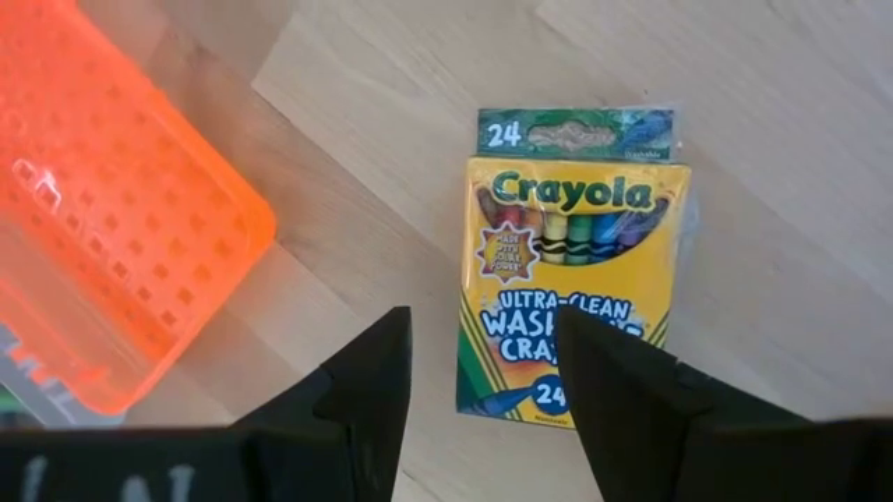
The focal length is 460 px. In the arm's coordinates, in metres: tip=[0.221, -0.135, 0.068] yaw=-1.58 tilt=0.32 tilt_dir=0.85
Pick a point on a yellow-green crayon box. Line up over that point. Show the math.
Yellow-green crayon box: at (575, 222)
Spot straight below the gripper: (512, 285)
Offset right in the picture ≈ 0.020 m
Offset up in the picture ≈ 0.022 m
Picture right, in the arm's axes = (cos(yaw), sin(yaw)) = (cos(-1.58), sin(-1.58)) = (-0.009, -1.000)
Picture up, in the arm's axes = (-sin(yaw), cos(yaw)) = (1.000, -0.009)
Move = offset right × picture right + offset up × picture up = 0.020 × (-0.009, -1.000) + 0.022 × (1.000, -0.009) = (0.022, -0.020) m
New position = tip + move = (0.221, -0.135) + (0.022, -0.020) = (0.243, -0.155) m
Distance to move = √(0.022² + (-0.020)²) = 0.030 m
Lined up to begin with (within 0.02 m)? 0.030 ≥ 0.02, so no
